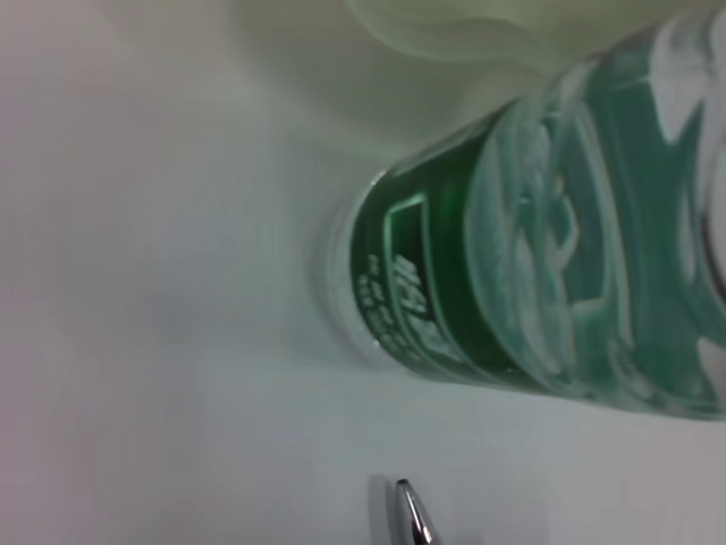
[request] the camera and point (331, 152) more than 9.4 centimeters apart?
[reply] Yes.
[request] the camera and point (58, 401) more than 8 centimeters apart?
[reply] Yes.
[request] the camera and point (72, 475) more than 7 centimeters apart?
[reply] Yes.
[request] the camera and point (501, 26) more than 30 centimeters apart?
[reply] No.
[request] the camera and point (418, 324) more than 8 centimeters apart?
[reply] Yes.
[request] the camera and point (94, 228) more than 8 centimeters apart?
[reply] Yes.
